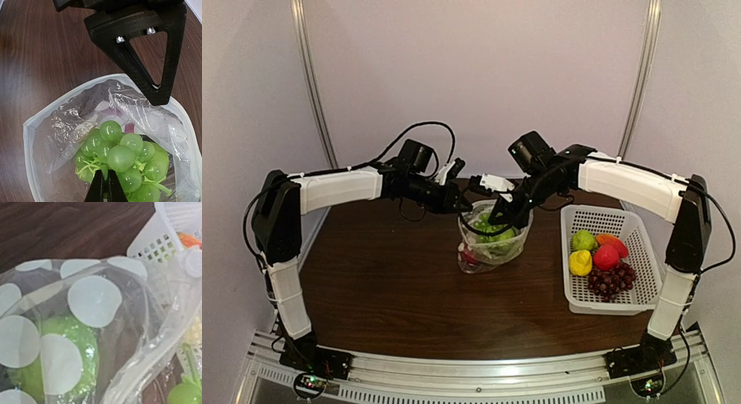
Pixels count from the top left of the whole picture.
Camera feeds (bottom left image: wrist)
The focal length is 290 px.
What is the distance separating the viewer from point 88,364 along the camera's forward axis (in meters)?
0.134

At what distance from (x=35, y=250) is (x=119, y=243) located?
14.5cm

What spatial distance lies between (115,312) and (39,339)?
0.136ft

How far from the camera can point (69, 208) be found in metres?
0.371

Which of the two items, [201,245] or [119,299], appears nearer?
[119,299]

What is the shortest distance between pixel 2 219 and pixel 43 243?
55mm

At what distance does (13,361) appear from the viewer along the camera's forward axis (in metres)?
0.149

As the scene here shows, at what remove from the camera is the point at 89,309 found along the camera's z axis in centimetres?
14.7

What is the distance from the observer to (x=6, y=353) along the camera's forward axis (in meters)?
0.151

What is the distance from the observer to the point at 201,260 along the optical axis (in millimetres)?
152

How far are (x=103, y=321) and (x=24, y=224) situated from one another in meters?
0.216

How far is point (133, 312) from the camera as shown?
14.5cm

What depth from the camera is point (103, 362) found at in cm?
13.4

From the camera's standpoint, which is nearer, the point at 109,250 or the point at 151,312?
the point at 151,312

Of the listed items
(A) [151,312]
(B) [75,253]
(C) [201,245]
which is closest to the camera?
(A) [151,312]

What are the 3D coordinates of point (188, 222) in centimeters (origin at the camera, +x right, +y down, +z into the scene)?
(16.3, -15.1, 50.2)

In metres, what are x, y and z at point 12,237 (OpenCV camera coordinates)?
(-0.097, -0.073, 0.298)
